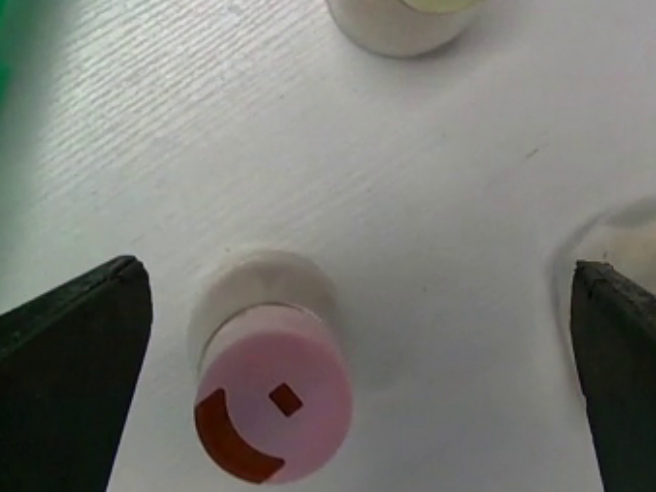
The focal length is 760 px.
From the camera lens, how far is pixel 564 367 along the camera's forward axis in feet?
1.144

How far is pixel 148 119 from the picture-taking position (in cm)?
31.7

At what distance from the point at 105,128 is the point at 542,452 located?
242 millimetres

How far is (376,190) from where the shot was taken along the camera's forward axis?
330 millimetres

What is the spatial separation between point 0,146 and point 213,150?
8.4 cm

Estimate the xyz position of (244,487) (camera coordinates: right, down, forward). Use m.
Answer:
(-0.036, 0.104, 0.341)

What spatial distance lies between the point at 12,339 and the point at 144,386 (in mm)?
235

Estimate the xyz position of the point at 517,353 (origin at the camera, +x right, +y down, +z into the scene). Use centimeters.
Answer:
(8.7, 4.9, 34.6)

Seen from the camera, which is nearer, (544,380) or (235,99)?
(235,99)

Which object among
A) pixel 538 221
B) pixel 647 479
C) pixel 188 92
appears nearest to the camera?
pixel 647 479

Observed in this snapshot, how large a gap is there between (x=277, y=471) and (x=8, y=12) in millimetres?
209

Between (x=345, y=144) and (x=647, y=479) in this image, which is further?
(x=345, y=144)

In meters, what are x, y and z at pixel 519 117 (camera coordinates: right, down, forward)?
(0.086, -0.057, 0.331)

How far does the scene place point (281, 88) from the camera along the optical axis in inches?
12.60

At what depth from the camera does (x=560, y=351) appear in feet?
1.140

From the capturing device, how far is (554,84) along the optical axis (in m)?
0.331

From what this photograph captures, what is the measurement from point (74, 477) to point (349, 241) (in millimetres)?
219

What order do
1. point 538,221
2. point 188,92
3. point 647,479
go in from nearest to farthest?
1. point 647,479
2. point 188,92
3. point 538,221

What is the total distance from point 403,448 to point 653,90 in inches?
7.83

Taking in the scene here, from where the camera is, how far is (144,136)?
0.317 metres

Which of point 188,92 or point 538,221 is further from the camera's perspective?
point 538,221

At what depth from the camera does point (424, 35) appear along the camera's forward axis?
0.279 m

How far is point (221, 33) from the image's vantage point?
1.032ft
